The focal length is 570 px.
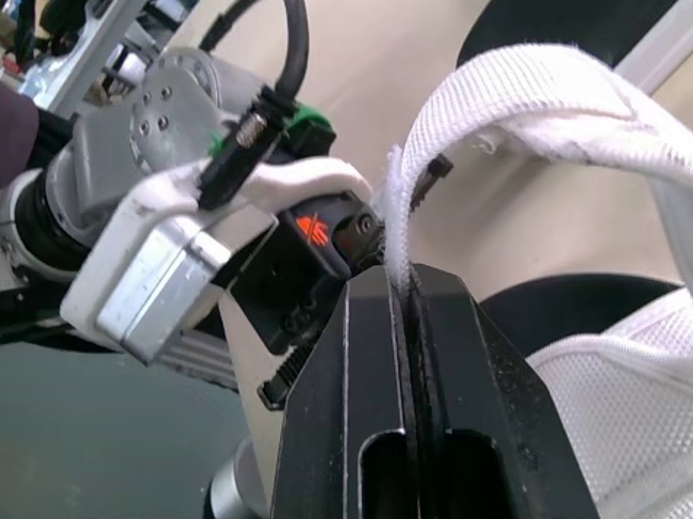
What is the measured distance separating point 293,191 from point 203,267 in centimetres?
5.6

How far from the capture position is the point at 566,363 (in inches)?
5.85

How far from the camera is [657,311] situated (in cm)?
14.5

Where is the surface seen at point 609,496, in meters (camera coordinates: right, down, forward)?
(0.058, 0.053, 0.124)

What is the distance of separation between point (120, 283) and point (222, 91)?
0.095m

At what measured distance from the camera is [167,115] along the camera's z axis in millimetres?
216

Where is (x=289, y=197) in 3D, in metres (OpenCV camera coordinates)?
(-0.019, -0.020, 0.186)

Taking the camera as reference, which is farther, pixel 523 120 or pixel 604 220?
pixel 604 220

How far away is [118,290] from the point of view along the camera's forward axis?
0.141m

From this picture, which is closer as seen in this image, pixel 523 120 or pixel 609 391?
pixel 523 120

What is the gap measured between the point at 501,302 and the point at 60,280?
0.760 ft

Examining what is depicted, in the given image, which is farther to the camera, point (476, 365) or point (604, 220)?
point (604, 220)

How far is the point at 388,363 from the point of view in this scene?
0.069m

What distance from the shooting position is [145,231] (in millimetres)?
136

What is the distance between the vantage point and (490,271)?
22.2 cm

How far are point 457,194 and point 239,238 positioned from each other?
0.124 m

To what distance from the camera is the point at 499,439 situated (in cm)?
6.0

